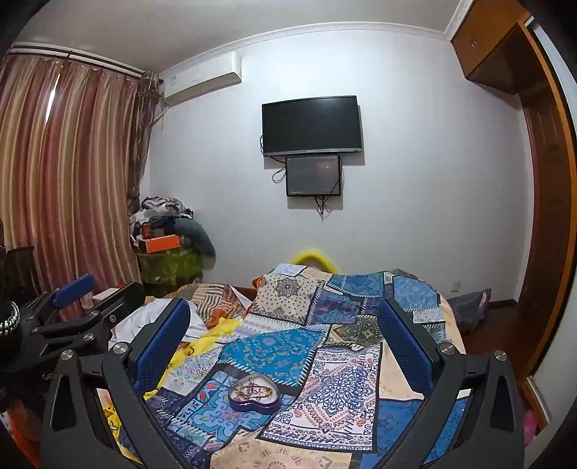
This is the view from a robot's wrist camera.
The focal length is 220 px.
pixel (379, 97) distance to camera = 4 ft
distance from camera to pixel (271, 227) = 6 ft
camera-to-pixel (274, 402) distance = 1 ft
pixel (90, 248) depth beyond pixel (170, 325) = 4 ft
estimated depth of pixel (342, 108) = 5 ft
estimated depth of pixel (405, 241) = 5 ft
